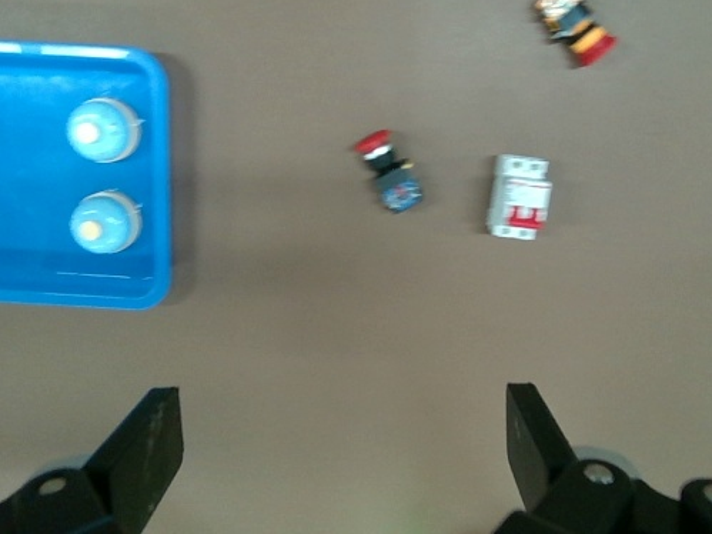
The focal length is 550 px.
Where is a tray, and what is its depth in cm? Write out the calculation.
Pixel: (7, 180)
Opposite edges: (45, 43), (45, 304)
Size in pixels = 304 − 43 = 261 px
Real size ≈ 26.4 cm
Distance = focal length × real size ÷ size in pixels = 550 × 26.4 ÷ 261 = 55.6 cm
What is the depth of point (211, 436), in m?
0.625
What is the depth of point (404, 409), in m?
0.611
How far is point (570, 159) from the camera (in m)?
0.556
